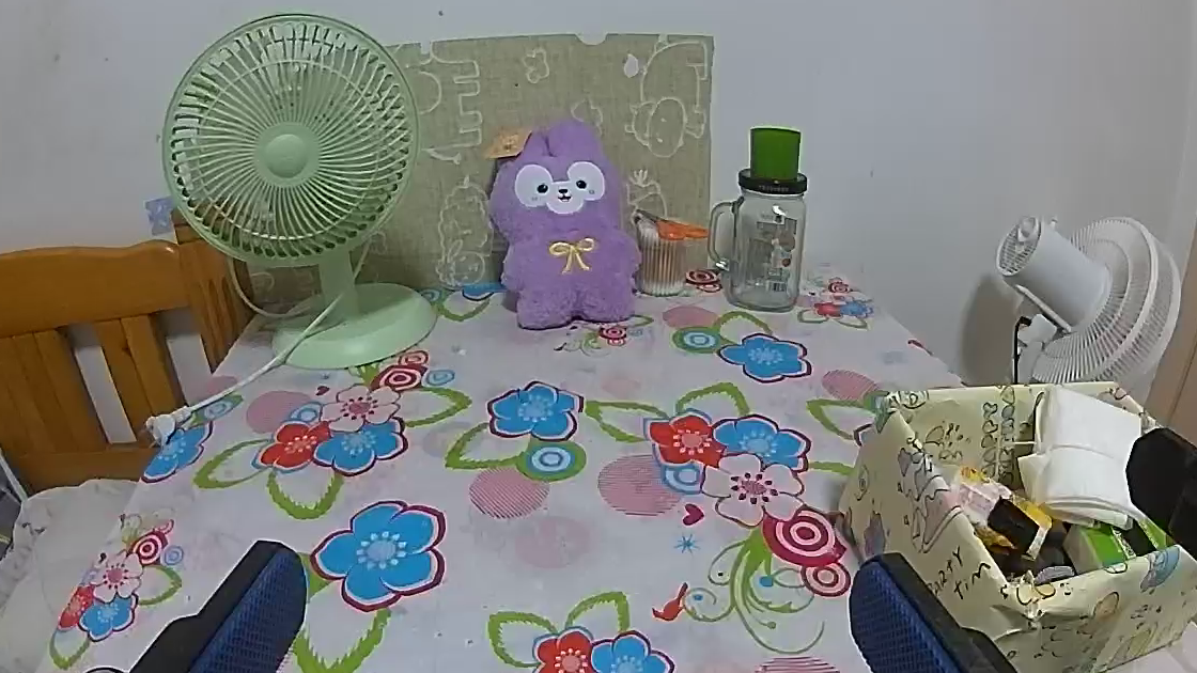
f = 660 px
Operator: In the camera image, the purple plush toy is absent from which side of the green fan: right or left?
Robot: left
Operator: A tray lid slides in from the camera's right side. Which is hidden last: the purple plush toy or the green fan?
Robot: the green fan
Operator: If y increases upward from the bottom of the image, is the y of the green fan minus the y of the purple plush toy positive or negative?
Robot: positive
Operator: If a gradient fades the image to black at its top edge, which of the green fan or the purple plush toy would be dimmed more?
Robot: the green fan
